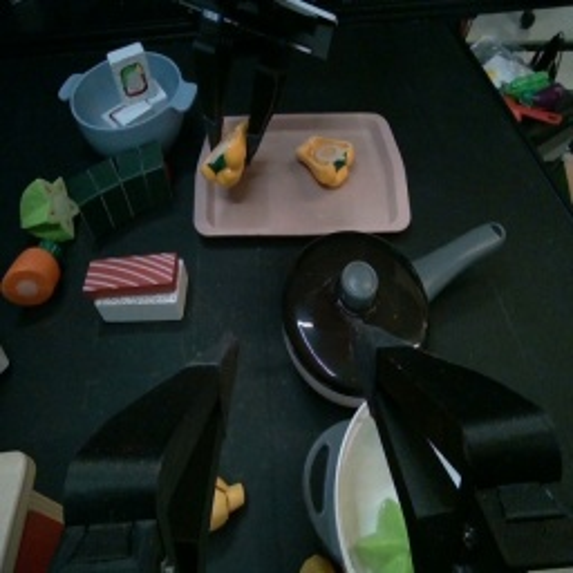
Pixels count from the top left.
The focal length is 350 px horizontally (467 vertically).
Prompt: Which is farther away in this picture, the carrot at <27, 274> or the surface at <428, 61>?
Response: the surface at <428, 61>

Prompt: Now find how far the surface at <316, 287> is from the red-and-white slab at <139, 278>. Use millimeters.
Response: 159 millimeters

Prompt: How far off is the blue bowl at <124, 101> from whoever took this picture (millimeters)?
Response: 425 millimeters

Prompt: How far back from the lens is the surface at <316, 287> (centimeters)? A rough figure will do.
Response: 29 centimeters

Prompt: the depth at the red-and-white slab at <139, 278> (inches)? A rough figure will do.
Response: 12 inches

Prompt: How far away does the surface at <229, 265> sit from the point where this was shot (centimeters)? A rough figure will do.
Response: 37 centimeters

